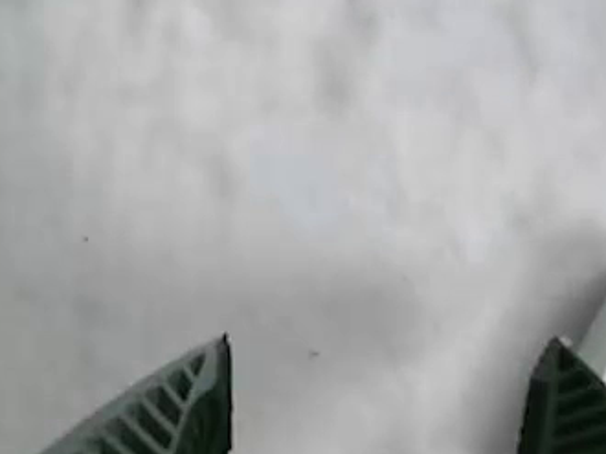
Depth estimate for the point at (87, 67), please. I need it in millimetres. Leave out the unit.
165
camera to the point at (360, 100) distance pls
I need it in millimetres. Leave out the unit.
156
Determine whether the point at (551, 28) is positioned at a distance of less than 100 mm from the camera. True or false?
false
